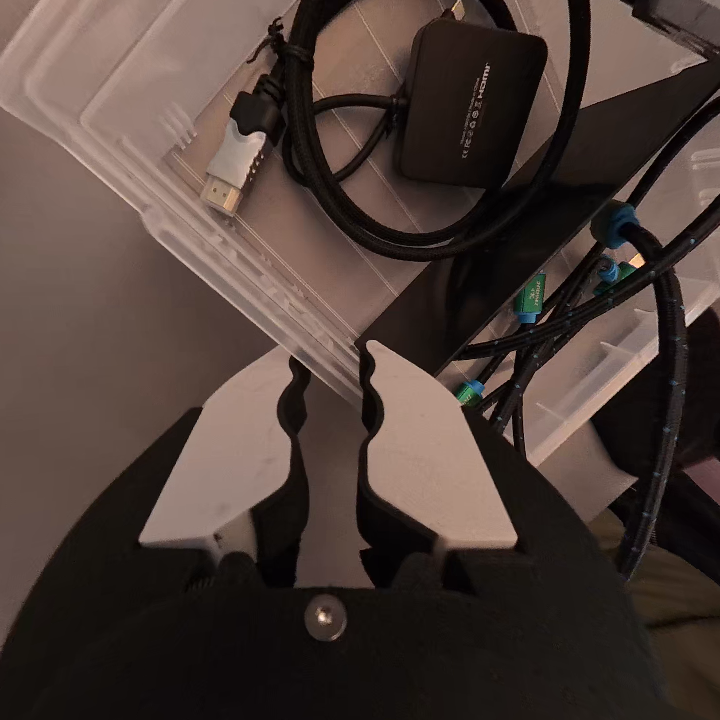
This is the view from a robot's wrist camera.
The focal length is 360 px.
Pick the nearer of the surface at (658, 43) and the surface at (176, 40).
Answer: surface at (176, 40)
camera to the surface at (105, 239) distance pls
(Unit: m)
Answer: 0.160
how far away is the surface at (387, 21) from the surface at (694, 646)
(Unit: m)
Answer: 0.579
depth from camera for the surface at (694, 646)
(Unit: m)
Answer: 0.369
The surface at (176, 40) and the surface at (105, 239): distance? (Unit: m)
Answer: 0.091
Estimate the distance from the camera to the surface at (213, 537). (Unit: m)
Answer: 0.061
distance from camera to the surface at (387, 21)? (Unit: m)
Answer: 0.170
